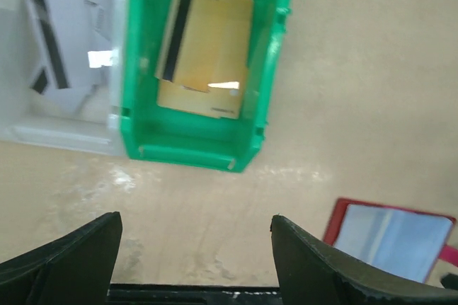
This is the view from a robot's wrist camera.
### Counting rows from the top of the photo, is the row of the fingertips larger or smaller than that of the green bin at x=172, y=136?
larger

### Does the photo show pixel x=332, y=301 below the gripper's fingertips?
yes

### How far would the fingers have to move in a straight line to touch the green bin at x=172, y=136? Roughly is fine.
roughly 19 cm

